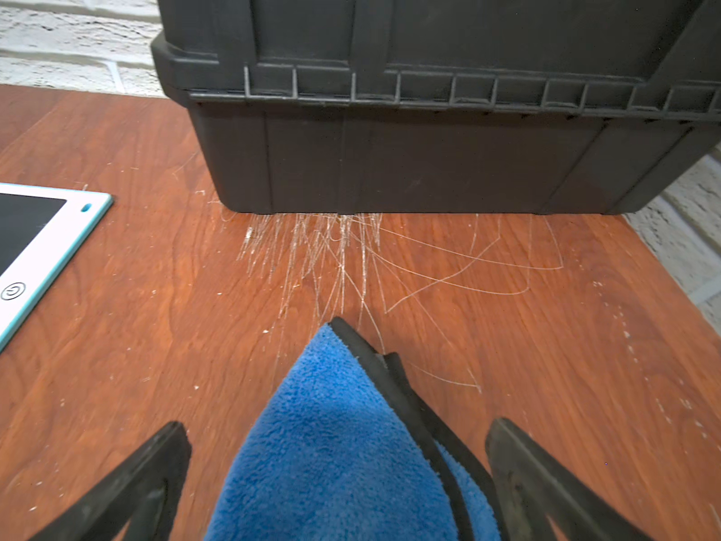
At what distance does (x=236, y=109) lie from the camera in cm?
16.1

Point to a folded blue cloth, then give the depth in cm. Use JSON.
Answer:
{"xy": [311, 468], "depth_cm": 13.2}

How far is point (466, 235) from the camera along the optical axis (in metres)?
0.256

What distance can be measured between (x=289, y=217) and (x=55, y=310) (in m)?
0.158

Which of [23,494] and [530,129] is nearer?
[23,494]

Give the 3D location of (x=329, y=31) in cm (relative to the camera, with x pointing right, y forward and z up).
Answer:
(-1.5, 14.4, 10.7)

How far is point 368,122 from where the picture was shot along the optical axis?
180 mm

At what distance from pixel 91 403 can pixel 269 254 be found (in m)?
0.125

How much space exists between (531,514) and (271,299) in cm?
16.0

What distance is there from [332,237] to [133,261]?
5.56 inches

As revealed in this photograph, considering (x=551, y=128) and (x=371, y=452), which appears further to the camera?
(x=551, y=128)

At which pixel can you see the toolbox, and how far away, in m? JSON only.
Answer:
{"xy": [437, 140], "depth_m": 0.198}

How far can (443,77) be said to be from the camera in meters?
0.165

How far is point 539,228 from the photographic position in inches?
10.76

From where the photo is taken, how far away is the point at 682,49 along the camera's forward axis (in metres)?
0.176

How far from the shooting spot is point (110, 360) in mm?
162

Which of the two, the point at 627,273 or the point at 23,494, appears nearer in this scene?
the point at 23,494

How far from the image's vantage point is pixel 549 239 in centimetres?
26.7

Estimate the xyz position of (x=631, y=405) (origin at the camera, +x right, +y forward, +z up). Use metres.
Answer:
(0.159, 0.191, -0.074)
